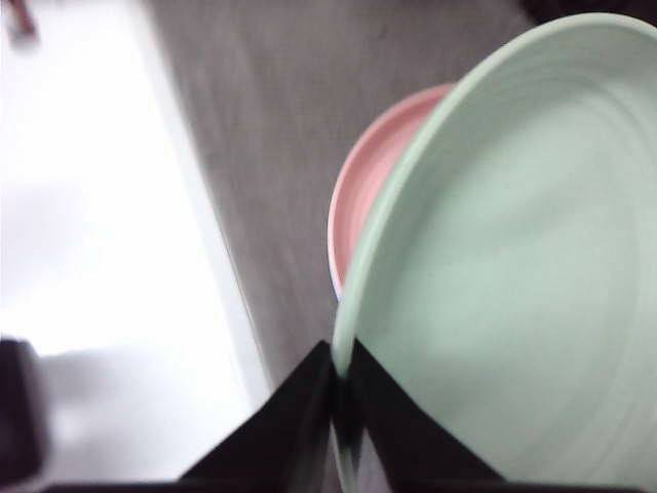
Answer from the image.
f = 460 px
What's the depth to point [55, 254]? Report lengths in cm. A rough figure will do.
about 28 centimeters
Depth comparison between point [100, 459] and the green plate at pixel [512, 278]: which is farther?
point [100, 459]
If you measured from the camera, how much farther would point [229, 64] be than point [549, 74]? Report lengths in cm. A rough figure will do.
about 19 centimeters
I need to know: is point [222, 24] nearer the camera than point [562, 362] is?
no
Please estimate how far the green plate at pixel [512, 278] lies from point [222, 24]. Report lengths in cm. A rough figure will do.
about 28 centimeters
If I'm looking through this camera, how far away is point [543, 307]? Report lengths in cm. A rough figure will do.
about 17 centimeters
Find the distance between point [543, 307] and point [229, 64]. Report lengths in cm. A rough figure will do.
about 26 centimeters
So how far is point [55, 254] from point [549, 74]? Report lengths in cm. A rough figure will do.
about 27 centimeters
